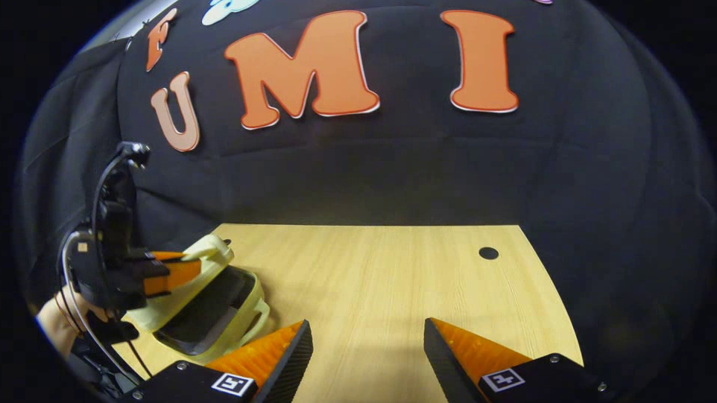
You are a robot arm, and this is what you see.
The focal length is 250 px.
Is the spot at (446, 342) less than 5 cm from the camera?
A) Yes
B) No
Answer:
B) No
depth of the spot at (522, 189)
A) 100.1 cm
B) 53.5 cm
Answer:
B) 53.5 cm
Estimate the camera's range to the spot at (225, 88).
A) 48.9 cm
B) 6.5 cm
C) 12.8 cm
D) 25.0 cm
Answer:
A) 48.9 cm
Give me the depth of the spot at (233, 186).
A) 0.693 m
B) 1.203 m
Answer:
A) 0.693 m
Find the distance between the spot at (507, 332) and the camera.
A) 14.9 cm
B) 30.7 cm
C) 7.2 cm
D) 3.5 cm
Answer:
B) 30.7 cm
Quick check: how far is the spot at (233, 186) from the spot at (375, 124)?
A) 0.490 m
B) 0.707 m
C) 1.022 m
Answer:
A) 0.490 m
